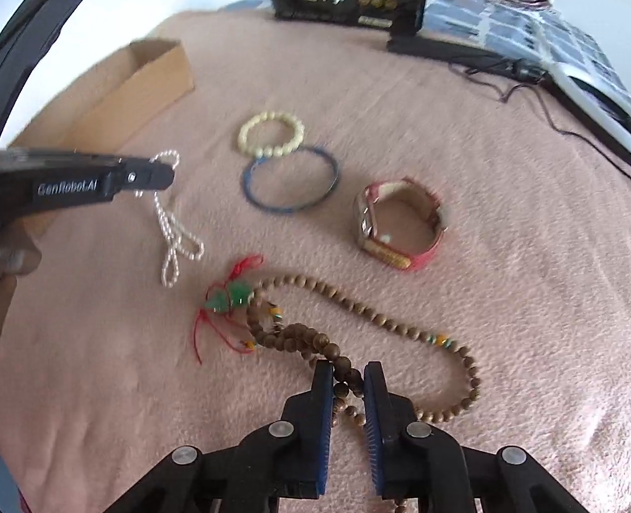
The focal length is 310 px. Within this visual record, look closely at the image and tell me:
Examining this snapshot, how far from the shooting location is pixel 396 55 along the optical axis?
32.6 centimetres

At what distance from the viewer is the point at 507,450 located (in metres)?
0.054

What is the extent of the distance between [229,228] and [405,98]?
210 mm

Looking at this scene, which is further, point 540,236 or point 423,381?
point 540,236

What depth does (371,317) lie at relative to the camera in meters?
0.170

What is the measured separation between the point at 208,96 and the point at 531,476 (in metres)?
0.381

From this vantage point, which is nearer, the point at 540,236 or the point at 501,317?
the point at 501,317

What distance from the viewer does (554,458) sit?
11.7cm

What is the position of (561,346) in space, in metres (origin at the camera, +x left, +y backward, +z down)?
(-0.157, -0.149, 0.055)

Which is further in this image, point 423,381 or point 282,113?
point 282,113

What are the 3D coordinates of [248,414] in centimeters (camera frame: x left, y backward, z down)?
(3.8, -15.1, 8.4)

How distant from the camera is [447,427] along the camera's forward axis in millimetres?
138

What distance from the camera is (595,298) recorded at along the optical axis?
161mm

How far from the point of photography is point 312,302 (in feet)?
0.587

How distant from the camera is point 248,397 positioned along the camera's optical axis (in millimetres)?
156

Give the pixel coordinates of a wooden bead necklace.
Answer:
(391,325)

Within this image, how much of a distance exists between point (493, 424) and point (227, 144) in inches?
11.22

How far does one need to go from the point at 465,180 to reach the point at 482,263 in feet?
0.234
